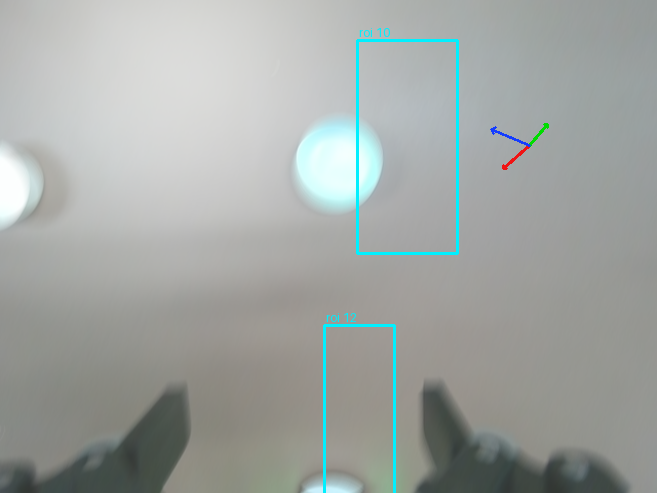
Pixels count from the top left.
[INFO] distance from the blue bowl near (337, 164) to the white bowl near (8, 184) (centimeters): 47
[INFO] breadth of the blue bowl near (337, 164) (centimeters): 12
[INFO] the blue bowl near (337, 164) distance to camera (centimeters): 59
